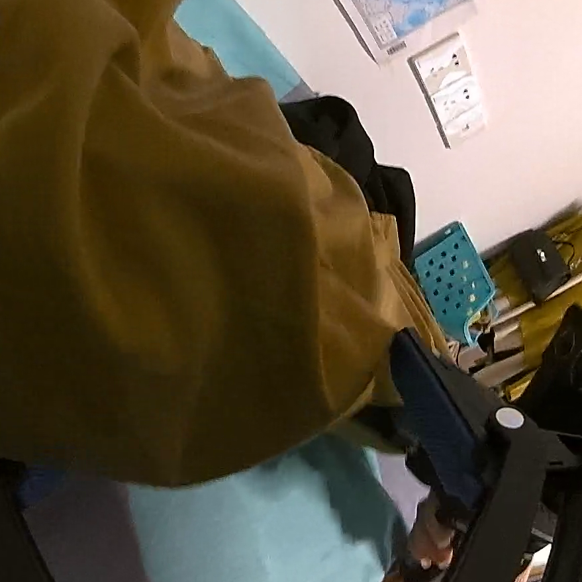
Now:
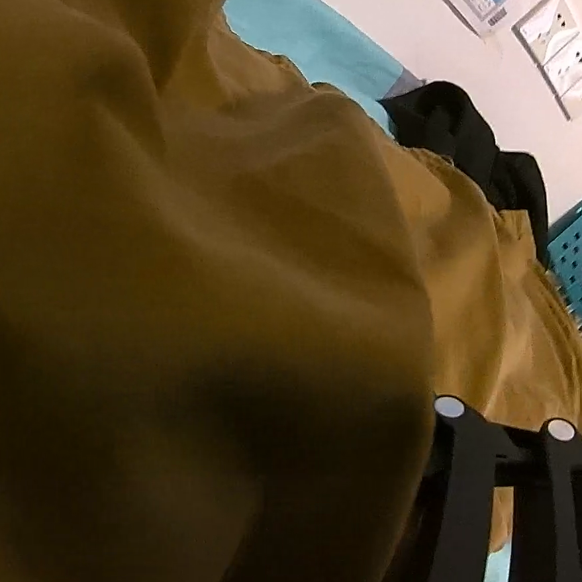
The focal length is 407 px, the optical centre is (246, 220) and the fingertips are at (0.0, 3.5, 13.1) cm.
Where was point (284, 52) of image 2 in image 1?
[210, 45]
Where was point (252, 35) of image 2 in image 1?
[187, 26]
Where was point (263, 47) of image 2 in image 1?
[196, 37]
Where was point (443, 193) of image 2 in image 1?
[325, 180]
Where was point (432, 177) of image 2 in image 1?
[316, 165]
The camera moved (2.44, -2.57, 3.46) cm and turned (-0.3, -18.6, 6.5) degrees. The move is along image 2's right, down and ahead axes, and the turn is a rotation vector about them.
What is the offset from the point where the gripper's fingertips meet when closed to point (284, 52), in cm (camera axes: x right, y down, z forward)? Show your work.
Same point in image 1: (210, 45)
Lens distortion: too large to triangulate
Estimated depth ≈ 32.9 cm
Right of the camera ≈ 3.3 cm
Down from the camera ≈ -14.5 cm
From the fingertips = (right, down, depth) − fingertips = (3.3, -14.5, 32.9) − (0.0, 3.5, 13.1) = (3.3, -18.0, 19.8) cm
If I closed now, would that point be between the fingertips? no
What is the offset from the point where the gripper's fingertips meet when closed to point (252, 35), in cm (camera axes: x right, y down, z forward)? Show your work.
Same point in image 1: (187, 26)
Lens distortion: too large to triangulate
Estimated depth ≈ 31.3 cm
Right of the camera ≈ 0.5 cm
Down from the camera ≈ -15.4 cm
From the fingertips = (right, down, depth) − fingertips = (0.5, -15.4, 31.3) − (0.0, 3.5, 13.1) = (0.5, -18.9, 18.2) cm
If I closed now, would that point be between the fingertips? no
